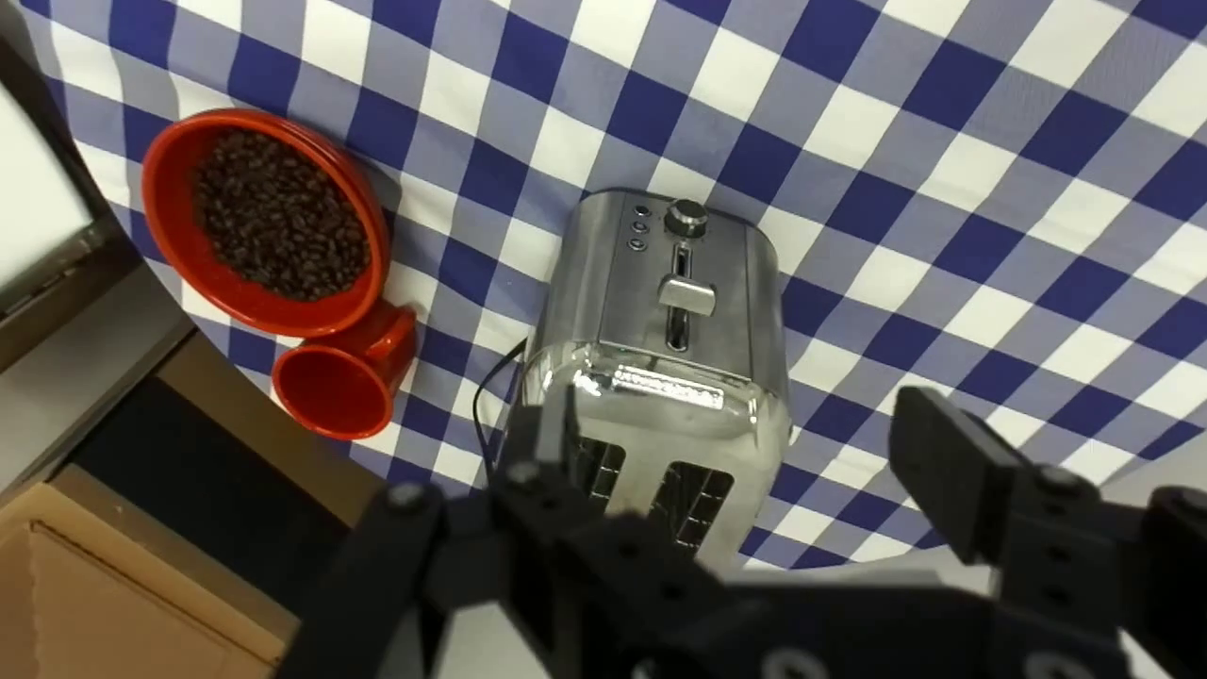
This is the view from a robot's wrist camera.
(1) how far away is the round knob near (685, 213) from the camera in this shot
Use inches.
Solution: 16.2 in
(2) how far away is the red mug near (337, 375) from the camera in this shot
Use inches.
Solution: 21.3 in
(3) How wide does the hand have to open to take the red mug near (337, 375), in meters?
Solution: 0.105 m
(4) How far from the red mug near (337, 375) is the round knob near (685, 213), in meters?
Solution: 0.305 m
